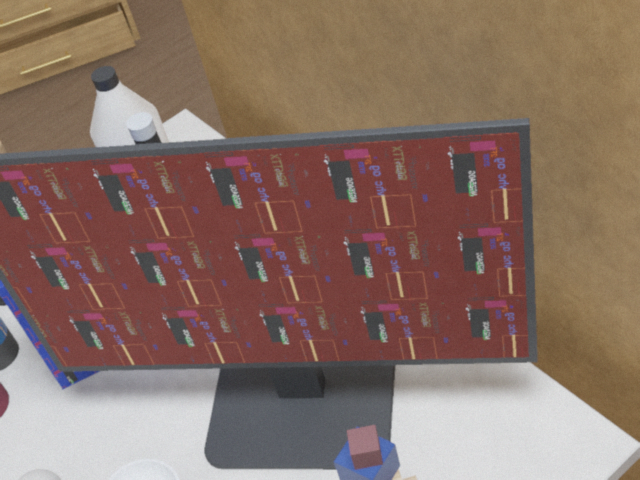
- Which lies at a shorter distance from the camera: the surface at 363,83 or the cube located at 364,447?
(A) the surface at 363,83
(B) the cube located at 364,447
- B
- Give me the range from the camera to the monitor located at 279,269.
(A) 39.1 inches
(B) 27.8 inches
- A
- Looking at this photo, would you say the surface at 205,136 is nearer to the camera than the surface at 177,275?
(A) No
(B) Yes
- A
